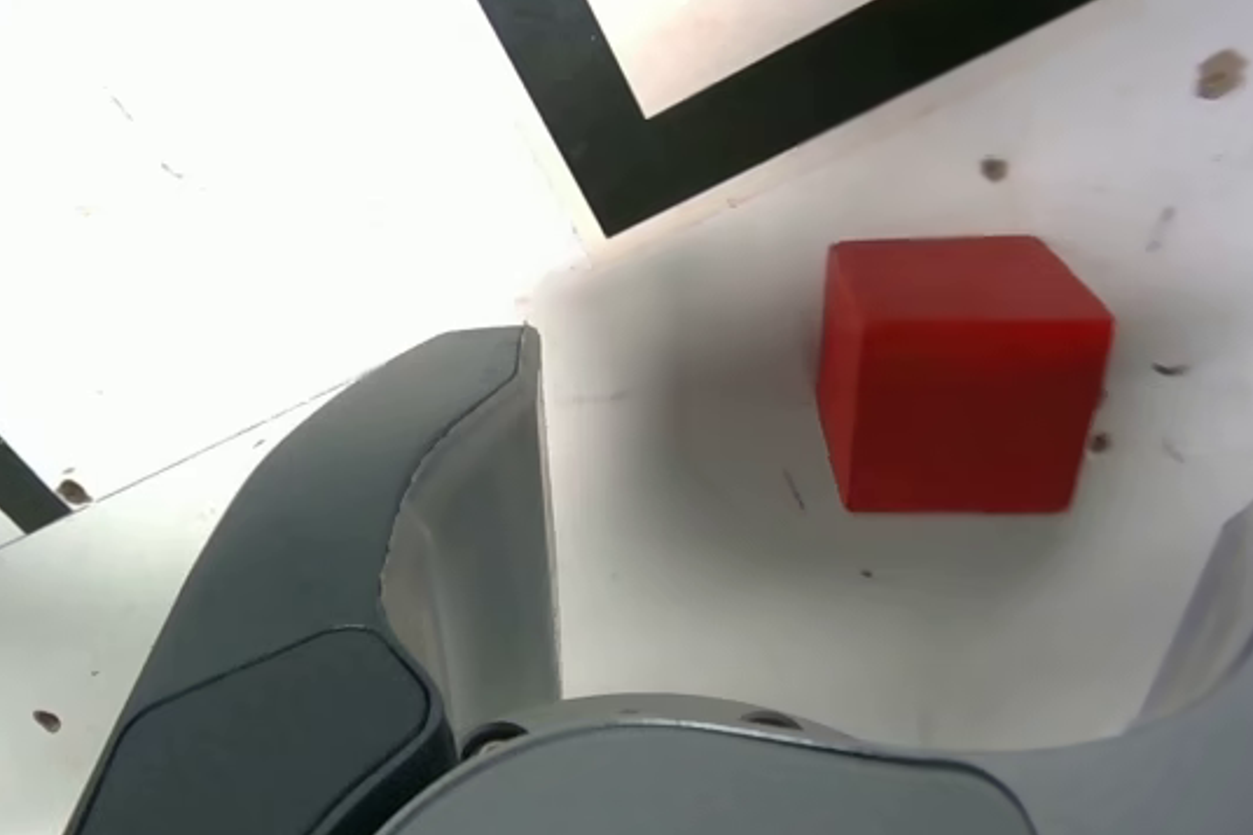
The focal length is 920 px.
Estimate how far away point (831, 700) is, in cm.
25.1
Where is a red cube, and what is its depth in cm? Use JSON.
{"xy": [964, 347], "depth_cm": 15.0}
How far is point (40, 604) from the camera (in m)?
0.275
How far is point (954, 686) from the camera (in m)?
0.242
